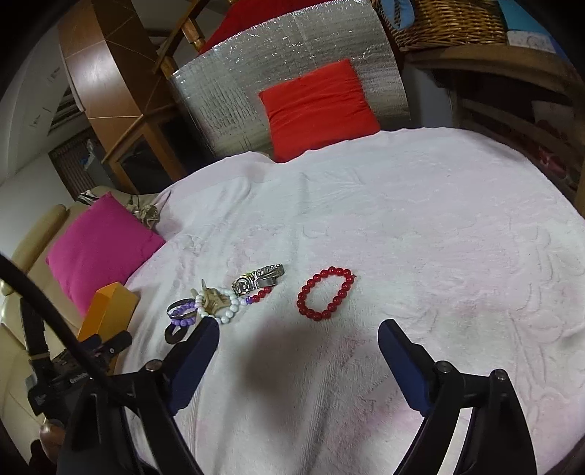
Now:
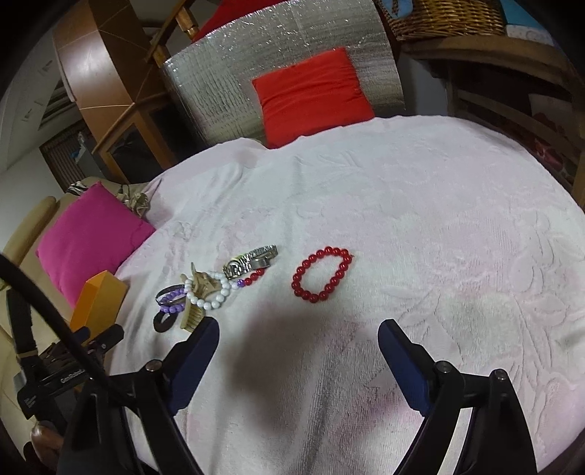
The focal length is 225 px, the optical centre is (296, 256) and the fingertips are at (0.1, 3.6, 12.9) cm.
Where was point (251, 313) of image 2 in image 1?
[259, 329]
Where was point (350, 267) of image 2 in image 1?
[352, 287]
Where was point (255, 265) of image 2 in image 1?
[262, 283]
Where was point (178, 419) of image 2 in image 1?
[186, 424]
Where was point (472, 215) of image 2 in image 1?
[471, 233]
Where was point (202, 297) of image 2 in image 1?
[212, 312]
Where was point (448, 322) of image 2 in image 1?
[443, 340]
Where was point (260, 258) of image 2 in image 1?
[267, 277]
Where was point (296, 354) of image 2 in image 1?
[300, 368]
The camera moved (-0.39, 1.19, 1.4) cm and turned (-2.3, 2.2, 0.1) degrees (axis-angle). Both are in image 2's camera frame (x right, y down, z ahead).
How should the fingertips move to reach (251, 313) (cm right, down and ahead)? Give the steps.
Same point in image 1: (259, 329)
Lens distortion: small
Corrected for the turn = (259, 329) rotated by (2.3, -2.2, -0.1) degrees = (251, 320)
Parallax in y = 320 - 313 = 7 px, too small to triangulate
Depth ≈ 23.0 cm
Right of the camera ≈ -4.7 cm
Down from the camera ≈ 6.1 cm
From the fingertips = (right, down, depth) - fingertips = (-4.7, 6.1, 23.0) - (0.1, 3.6, 12.9) = (-4.8, 2.5, 10.1) cm
Would the fingertips close on that exact spot? no
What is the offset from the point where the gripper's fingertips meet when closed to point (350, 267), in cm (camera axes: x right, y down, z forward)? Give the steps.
Same point in image 1: (352, 287)
Lens distortion: small
Corrected for the turn = (352, 287) rotated by (2.3, -2.2, -0.1) degrees = (343, 278)
Parallax in y = 278 - 267 = 11 px
Pixels from centre = 278 - 256 = 22 px
Depth = (focal length × move down - pixels from centre × move ahead) / parallax = (225 × 1.19 - 22 × 1.4) / 11 = (267.75 - 30.8) / 11 = 236.95 / 11 = 21.5 cm
Right of the camera = (x - centre x) × depth / focal length = (350 - 296) × 21.5 / 225 = 5.2 cm
Down from the camera = (y - centre y) × depth / focal length = (267 - 256) × 21.5 / 225 = 1.1 cm
From the fingertips = (right, down, depth) - fingertips = (5.2, 1.1, 21.5) - (0.1, 3.6, 12.9) = (5.1, -2.5, 8.6) cm
Would the fingertips close on that exact spot? no
